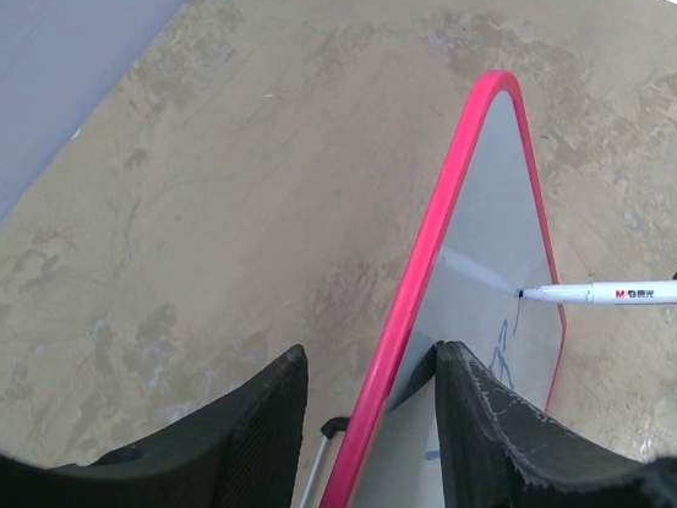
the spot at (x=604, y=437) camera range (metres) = 0.372
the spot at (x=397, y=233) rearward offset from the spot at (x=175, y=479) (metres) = 0.387
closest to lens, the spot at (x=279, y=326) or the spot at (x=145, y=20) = spot at (x=279, y=326)
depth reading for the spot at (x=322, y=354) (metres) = 0.426
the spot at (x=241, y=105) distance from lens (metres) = 0.519
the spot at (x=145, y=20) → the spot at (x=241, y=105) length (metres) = 0.138
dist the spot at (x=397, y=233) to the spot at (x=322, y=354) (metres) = 0.120
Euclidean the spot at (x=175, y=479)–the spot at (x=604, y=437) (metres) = 0.395
